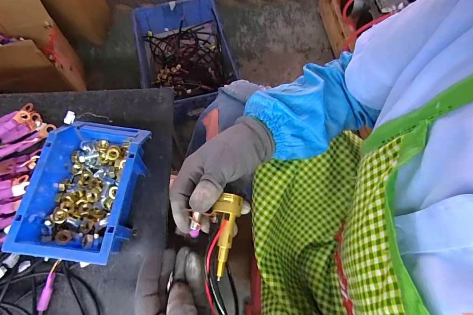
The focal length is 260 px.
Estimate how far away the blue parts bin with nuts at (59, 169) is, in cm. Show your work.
Edge pixels: (96, 123), (63, 260)
Real span ≈ 18.5 cm
Apparent span = √((96 - 63)² + (260 - 123)²) = 141 px
Distance from the camera = focal length × real span / apparent span = 260 × 18.5 / 141 = 34.1 cm
